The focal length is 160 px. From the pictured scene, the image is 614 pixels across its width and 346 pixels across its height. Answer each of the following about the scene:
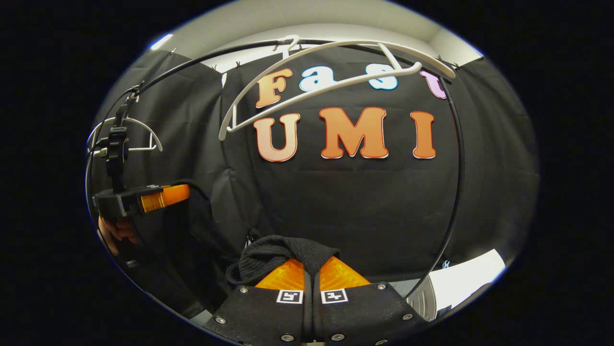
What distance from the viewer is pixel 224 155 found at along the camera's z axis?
39.49 inches

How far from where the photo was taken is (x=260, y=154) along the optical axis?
0.99m

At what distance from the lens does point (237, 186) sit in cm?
103.6

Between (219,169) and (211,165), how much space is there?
78 mm

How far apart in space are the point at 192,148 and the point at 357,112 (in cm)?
112.2

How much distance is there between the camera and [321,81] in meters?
0.82

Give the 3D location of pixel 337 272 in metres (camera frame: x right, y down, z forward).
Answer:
(0.021, 0.077, 0.088)

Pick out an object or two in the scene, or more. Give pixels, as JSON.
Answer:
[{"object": "black knit garment", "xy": [282, 252]}, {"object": "black rail", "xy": [458, 192]}, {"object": "white hanger", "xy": [331, 81]}]

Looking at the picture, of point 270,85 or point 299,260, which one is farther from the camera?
point 270,85

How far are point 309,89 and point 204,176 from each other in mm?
975

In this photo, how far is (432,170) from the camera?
705 mm

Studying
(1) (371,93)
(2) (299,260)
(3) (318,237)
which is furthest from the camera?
(3) (318,237)

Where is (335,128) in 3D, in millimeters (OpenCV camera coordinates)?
(157, -316, 829)

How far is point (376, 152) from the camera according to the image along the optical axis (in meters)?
0.79

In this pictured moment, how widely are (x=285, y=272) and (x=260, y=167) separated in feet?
3.19

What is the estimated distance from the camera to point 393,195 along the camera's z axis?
0.79 metres

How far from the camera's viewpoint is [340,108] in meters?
0.81
